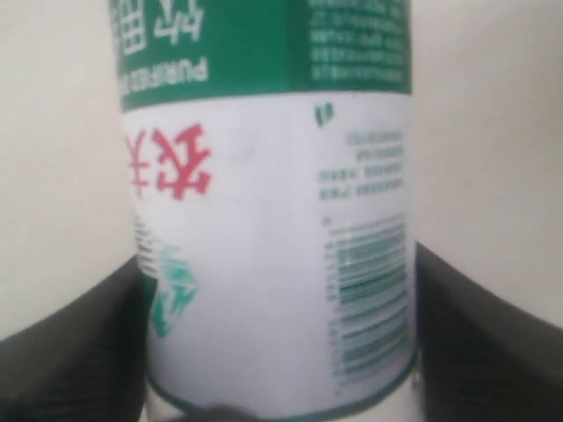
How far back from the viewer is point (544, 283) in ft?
0.809

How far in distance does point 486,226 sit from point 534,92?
7.9cm

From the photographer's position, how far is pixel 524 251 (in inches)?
9.72

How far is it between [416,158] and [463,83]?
49mm

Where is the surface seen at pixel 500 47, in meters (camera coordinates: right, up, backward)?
(0.124, 0.081, -0.245)

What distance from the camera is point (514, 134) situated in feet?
0.806

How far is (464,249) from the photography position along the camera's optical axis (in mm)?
249

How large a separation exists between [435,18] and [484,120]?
6.4cm

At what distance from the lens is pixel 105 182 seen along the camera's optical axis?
10.39 inches

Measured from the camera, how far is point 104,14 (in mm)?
261

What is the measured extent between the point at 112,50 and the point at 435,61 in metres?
0.189

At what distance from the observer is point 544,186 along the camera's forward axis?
24.5cm

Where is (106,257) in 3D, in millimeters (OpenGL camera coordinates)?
(-106, -40, -265)

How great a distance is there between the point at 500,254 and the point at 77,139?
257 mm

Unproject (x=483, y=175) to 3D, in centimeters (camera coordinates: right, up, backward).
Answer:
(11.5, 0.9, -24.8)

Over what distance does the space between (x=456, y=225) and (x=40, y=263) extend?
0.819ft

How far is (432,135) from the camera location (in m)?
0.249

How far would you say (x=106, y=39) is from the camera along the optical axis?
261 mm
